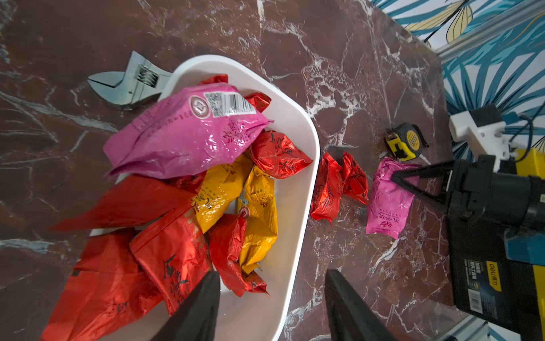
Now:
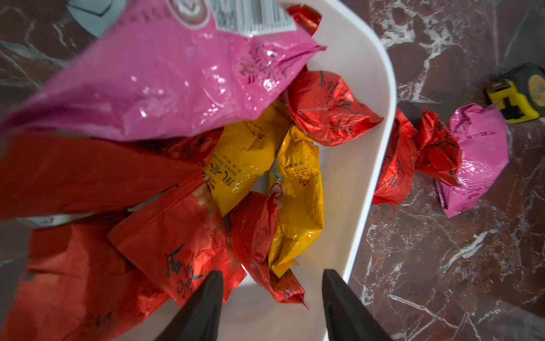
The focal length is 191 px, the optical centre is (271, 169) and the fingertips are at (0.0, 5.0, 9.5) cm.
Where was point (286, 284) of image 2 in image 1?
[252, 278]
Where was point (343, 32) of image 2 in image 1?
[284, 107]
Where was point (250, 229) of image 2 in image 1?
[226, 239]
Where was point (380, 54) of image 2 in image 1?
[308, 122]
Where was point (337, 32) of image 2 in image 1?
[281, 107]
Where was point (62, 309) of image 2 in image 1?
[96, 297]
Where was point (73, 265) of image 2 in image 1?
[105, 264]
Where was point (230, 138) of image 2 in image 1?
[211, 174]
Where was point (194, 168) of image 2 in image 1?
[190, 195]
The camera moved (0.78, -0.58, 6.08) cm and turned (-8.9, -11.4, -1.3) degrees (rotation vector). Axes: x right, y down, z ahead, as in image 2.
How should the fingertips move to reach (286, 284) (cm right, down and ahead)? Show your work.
In image 1: (252, 278)
Lens distortion: small
Without the rotation = (252, 278) rotated by (8.9, 11.4, 1.3) degrees = (288, 241)
Disparity in y = 241 - 284 = -43 px
Pixels from centre = 241 - 169 = 72 px
Depth = (focal length * move down - pixels from centre * move ahead) / disparity = (191 * (-0.58) - 72 * 6.08) / (-43) = (-110.78 - 437.76) / (-43) = -548.54 / (-43) = 12.8 cm
Right of the camera ≈ 1.0 cm
Down from the camera ≈ 7.2 cm
From the fingertips = (right, down, depth) - fingertips = (1.0, 7.2, 12.8) - (0.0, 5.0, 9.5) = (1.0, 2.2, 3.3) cm
Is that point where the fingertips would close? no
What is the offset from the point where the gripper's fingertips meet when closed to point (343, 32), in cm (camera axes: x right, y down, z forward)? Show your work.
In image 1: (284, 107)
Lens distortion: small
Without the rotation = (284, 107) rotated by (8.9, 11.4, 1.3) degrees = (328, 70)
Disparity in y = 70 - 32 = 38 px
Pixels from centre = 70 - 169 = -99 px
Depth = (focal length * move down - pixels from centre * move ahead) / disparity = (191 * (-0.58) - (-99) * 6.08) / 38 = (-110.78 - (-601.92)) / 38 = 491.14 / 38 = 12.9 cm
Right of the camera ≈ 4.8 cm
Down from the camera ≈ -8.7 cm
From the fingertips = (right, down, depth) - fingertips = (4.8, -8.7, 12.9) - (0.0, 5.0, 9.5) = (4.8, -13.7, 3.4) cm
Is that point where the fingertips would close? no
